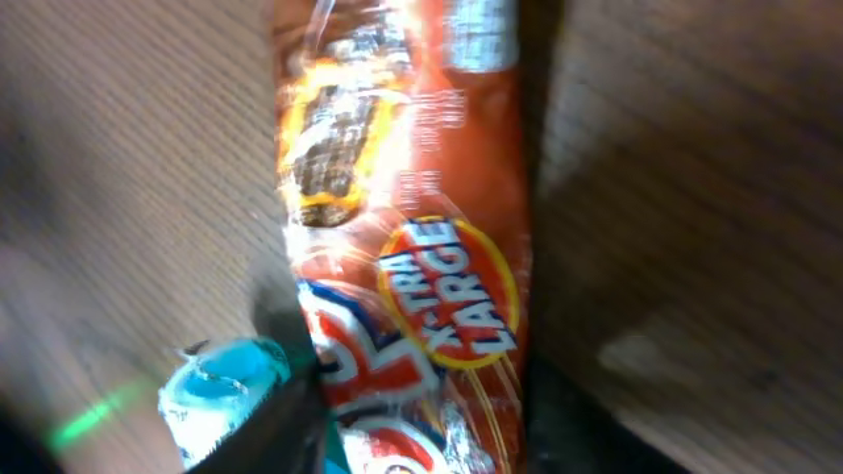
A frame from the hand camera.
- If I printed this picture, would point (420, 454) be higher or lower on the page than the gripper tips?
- lower
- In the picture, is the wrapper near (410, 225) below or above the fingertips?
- above
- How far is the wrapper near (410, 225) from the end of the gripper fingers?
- around 1.7 in
